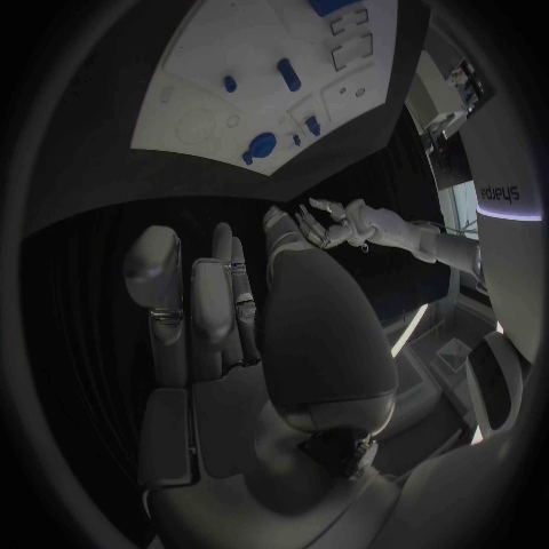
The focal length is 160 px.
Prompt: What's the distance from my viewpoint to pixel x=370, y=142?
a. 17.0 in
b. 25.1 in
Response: a

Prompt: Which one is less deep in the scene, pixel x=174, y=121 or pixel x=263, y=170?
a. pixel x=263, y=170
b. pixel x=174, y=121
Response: b

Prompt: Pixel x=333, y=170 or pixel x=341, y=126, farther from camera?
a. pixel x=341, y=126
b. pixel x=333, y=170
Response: b

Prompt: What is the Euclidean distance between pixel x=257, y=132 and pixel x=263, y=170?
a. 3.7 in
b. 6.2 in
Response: b

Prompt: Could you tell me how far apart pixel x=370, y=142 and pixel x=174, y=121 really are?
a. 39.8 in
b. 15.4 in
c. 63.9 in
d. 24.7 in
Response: d

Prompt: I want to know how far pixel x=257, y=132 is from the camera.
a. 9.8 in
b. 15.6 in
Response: a

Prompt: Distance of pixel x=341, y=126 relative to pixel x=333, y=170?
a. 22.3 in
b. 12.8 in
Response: b

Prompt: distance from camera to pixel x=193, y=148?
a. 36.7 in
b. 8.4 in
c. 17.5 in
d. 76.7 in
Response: b

